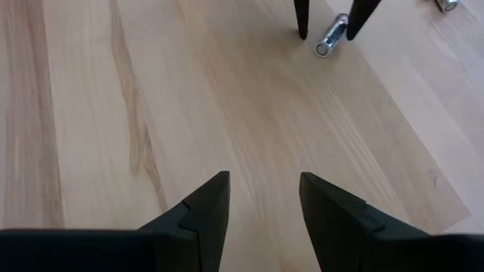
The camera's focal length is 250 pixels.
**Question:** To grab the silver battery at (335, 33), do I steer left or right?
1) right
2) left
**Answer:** 1

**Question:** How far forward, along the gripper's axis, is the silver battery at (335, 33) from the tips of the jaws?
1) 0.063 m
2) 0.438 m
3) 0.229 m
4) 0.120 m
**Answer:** 4

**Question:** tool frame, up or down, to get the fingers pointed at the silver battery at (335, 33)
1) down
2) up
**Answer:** 2

